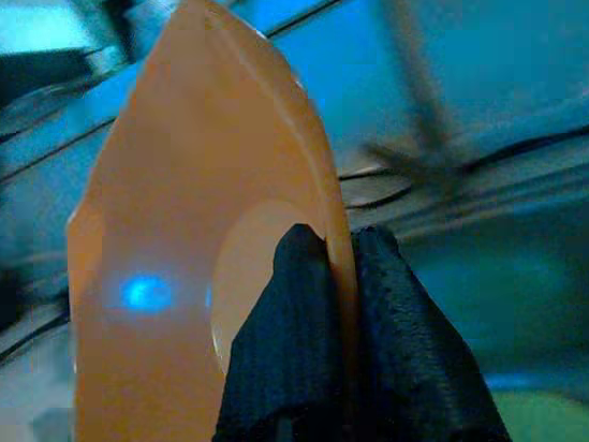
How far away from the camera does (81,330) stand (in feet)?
0.711

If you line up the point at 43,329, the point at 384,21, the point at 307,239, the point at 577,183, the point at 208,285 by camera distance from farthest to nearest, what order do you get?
the point at 43,329 → the point at 384,21 → the point at 577,183 → the point at 208,285 → the point at 307,239

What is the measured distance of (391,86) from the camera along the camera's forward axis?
403 millimetres

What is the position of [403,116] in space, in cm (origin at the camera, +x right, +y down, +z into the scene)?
(10.6, -10.2, 41.1)

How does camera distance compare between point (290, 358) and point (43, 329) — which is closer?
point (290, 358)

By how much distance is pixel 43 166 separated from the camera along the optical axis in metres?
0.595

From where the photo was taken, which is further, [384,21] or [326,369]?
[384,21]

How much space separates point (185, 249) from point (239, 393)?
0.148m

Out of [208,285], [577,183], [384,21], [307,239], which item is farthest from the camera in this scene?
[384,21]

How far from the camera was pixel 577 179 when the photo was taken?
333 mm

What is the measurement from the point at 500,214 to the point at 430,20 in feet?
0.599

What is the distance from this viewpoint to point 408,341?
6.1cm

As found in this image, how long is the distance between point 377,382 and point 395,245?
28 millimetres

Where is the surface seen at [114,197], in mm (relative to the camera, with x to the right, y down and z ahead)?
(-87, -11, 209)

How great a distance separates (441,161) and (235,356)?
352mm

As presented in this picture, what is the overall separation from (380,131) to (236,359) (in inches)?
15.28

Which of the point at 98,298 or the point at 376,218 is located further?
the point at 376,218

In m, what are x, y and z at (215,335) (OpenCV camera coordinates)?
(-0.035, 0.051, 0.192)

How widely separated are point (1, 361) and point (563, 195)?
0.680 meters

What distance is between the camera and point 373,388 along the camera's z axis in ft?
0.204

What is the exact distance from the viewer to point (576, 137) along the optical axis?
14.87 inches

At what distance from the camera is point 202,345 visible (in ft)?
0.638

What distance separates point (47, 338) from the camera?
1.901 feet
